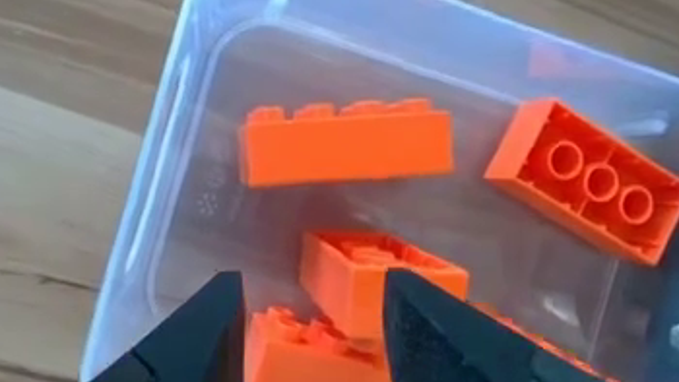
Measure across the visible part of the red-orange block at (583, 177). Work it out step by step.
True size ≈ 6.7 cm
Opposite edges: (507, 131), (671, 230)
Apparent size = sqrt((671 - 507)^2 + (230 - 131)^2) = 192 px
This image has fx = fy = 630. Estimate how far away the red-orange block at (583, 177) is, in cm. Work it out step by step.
Depth = focal length * true size / apparent size = 630 * 6.7 / 192 = 22.0 cm
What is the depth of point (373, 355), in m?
0.192
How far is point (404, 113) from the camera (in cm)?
19.4
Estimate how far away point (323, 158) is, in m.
0.190
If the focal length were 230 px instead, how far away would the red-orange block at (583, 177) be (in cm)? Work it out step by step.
Depth = focal length * true size / apparent size = 230 * 6.7 / 192 = 8.0 cm
